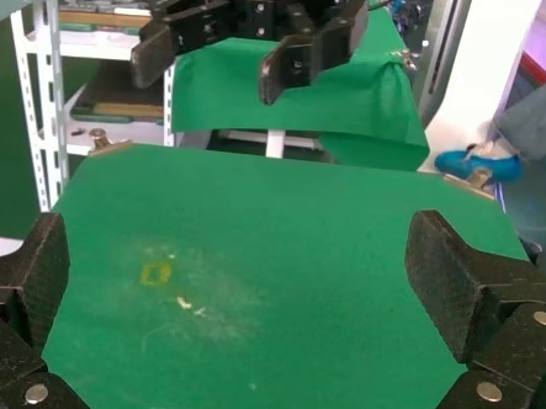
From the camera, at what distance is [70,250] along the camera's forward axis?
598mm

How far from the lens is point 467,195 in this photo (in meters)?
0.82

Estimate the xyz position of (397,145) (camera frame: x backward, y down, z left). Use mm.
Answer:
(-1631, -172, -357)

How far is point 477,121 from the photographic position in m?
2.11

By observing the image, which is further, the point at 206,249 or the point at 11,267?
the point at 206,249

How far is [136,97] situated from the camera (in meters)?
1.98

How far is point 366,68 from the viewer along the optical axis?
1409mm

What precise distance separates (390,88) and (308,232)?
2.869 ft

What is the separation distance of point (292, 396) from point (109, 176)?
0.40 metres

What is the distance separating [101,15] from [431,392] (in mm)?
1552

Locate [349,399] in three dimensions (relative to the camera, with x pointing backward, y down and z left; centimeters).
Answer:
(-49.7, 17.5, -6.6)

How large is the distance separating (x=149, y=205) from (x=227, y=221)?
4.13 inches

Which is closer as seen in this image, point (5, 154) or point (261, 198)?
point (261, 198)

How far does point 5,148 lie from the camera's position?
7.387ft

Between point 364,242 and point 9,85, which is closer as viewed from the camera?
point 364,242

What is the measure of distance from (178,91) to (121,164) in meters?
0.78

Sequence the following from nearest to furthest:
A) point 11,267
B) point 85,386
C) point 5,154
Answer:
point 11,267 < point 85,386 < point 5,154

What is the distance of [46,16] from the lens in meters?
0.64

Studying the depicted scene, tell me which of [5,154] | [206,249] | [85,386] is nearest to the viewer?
[85,386]

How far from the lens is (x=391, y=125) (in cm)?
151.8

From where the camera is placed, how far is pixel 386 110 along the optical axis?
1.50 meters

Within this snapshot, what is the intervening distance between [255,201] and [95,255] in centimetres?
23.4

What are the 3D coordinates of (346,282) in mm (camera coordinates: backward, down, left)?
(-628, 89, -81)
